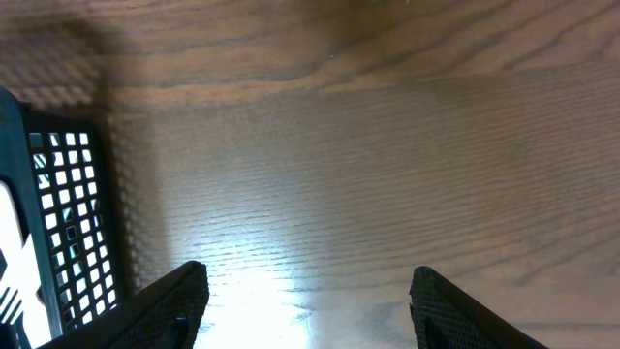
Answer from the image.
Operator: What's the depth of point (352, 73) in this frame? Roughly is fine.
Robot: Point (352, 73) sits about 10 in away.
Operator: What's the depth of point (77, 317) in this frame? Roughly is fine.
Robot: Point (77, 317) sits about 8 in away.
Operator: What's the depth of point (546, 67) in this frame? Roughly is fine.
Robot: Point (546, 67) sits about 10 in away.
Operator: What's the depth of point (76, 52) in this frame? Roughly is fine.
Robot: Point (76, 52) sits about 10 in away.
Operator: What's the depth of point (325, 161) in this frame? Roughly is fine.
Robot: Point (325, 161) sits about 10 in away.
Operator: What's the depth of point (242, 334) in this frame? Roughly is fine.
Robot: Point (242, 334) sits about 11 in away.
